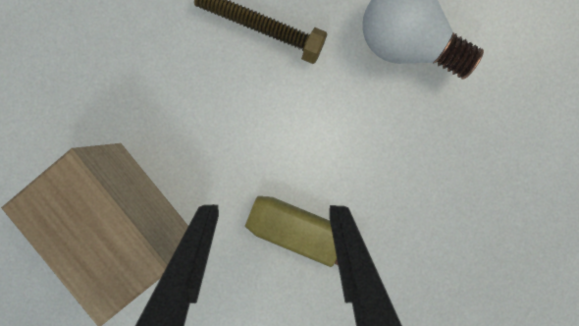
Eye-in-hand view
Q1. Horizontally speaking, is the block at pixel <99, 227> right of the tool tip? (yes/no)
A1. No.

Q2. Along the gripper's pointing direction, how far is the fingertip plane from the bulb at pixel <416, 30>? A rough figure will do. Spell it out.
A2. Five centimetres.

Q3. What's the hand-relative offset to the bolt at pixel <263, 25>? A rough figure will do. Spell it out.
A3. Left: zero centimetres, then up: four centimetres, then forward: seven centimetres.

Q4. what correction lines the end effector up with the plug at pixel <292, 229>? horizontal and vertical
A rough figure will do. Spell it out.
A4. Right: one centimetre, then down: three centimetres.

